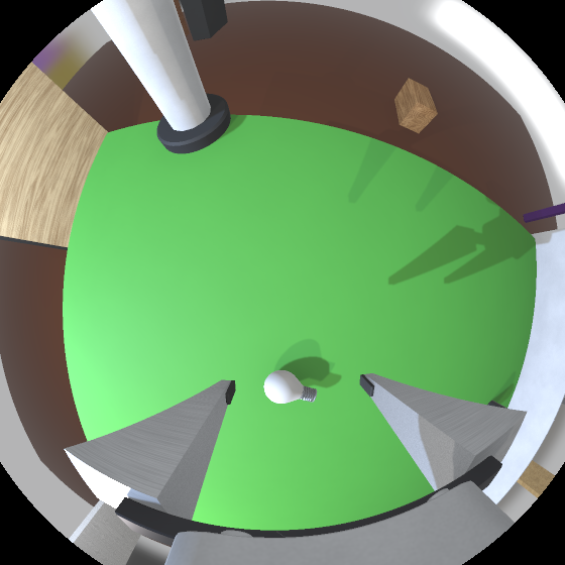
how far the surface at (384, 450) from the bulb near (287, 387)
Around 0.19 m.
Let me know the depth of the surface at (384, 450).
Around 0.19 m.
Tell me whether the surface at (277, 382) is closer to the camera than the surface at (412, 257). Return a boolean.
True
what is distance of the bulb near (287, 387) to the camera
Around 0.16 m.
camera to the surface at (333, 468) distance pls
Around 0.19 m.
From the viewpoint of this shot, is the surface at (257, 155) under 0.29 m away? Return a boolean.
True
Does the surface at (190, 337) sit beyond the 0.08 m mark from the camera? Return a boolean.
True
